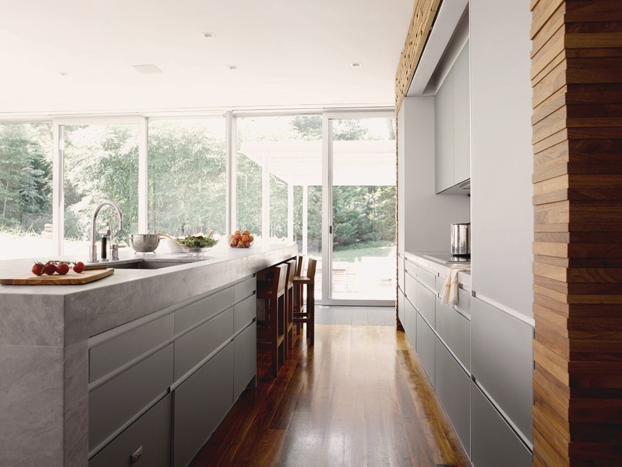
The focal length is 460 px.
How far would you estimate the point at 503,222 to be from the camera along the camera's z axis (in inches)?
62.0

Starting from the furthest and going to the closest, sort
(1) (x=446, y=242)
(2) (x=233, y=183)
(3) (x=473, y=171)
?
1. (2) (x=233, y=183)
2. (1) (x=446, y=242)
3. (3) (x=473, y=171)

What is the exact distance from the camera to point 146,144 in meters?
6.75

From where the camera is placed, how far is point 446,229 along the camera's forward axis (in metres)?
4.57

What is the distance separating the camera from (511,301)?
1.49 metres

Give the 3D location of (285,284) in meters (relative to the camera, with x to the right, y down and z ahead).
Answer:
(-0.20, 0.39, 3.57)

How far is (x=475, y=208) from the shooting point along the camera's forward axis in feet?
6.39

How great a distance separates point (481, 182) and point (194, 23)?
3090 millimetres

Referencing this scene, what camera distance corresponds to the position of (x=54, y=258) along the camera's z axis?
7.84 feet

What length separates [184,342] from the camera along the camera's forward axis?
6.11 ft

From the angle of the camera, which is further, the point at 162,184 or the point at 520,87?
the point at 162,184

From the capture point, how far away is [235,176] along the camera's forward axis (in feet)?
21.6

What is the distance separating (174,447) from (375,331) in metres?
3.28

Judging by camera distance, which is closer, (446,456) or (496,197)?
(496,197)

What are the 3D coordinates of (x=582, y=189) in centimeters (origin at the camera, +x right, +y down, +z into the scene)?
(62, -10, 104)

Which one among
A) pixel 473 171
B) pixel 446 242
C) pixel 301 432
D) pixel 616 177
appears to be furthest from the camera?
pixel 446 242

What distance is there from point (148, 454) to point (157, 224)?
551cm

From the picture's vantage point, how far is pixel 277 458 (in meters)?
2.12

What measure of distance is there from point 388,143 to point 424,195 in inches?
79.0

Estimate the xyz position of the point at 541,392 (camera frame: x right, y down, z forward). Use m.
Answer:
(0.60, 0.42, 1.21)

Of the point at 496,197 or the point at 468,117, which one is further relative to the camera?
the point at 468,117

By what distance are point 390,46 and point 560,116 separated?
11.9 ft

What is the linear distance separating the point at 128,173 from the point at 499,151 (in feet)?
20.3
